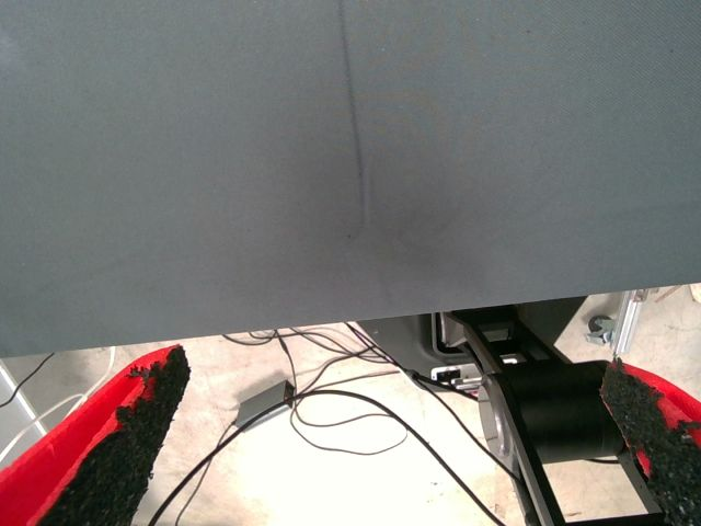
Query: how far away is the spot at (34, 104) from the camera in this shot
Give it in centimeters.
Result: 22.9
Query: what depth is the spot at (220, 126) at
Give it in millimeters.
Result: 237
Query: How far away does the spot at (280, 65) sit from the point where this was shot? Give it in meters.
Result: 0.223
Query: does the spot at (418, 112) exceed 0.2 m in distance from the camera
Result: yes
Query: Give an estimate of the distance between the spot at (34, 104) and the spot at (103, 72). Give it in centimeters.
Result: 4.4
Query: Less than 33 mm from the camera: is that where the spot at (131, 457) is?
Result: no
